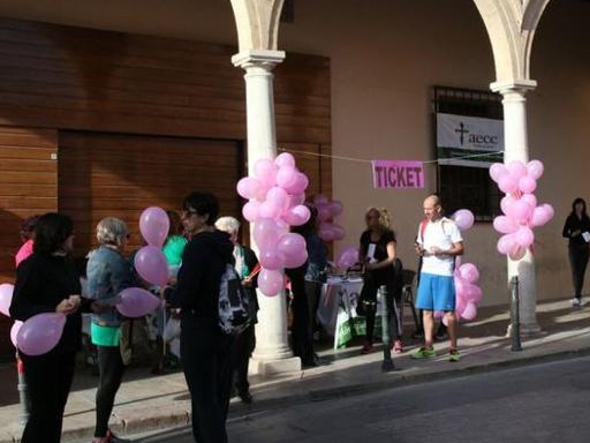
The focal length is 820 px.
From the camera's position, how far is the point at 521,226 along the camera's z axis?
926cm

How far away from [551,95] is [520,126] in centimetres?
485

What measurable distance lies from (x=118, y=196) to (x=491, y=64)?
6894 mm

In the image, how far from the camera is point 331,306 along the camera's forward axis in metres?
9.99

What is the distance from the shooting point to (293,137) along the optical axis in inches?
446

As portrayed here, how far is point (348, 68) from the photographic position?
12.1 meters

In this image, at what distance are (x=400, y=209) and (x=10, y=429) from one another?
7383 mm

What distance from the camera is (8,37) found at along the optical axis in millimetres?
9479

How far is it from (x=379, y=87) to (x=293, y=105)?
169 cm

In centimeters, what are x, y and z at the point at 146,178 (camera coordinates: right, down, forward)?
(-184, -54, 1035)

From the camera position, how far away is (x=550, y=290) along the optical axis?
1401 centimetres

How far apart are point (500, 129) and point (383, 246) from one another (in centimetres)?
546

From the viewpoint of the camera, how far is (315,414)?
6746 mm

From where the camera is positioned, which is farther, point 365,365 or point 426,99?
point 426,99

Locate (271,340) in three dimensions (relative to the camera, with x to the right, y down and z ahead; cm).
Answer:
(-23, 118, 818)

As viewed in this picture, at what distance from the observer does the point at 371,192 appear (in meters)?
12.2

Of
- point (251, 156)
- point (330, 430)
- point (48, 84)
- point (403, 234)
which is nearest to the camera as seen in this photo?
point (330, 430)

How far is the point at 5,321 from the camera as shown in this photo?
30.7 feet

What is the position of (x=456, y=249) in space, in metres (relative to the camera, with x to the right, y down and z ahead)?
(1.64, 0.29, 8.24)

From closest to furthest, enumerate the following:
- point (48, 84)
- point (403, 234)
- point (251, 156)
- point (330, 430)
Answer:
point (330, 430)
point (251, 156)
point (48, 84)
point (403, 234)

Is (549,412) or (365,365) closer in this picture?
(549,412)

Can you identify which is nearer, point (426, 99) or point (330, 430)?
point (330, 430)

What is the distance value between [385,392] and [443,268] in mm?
1561
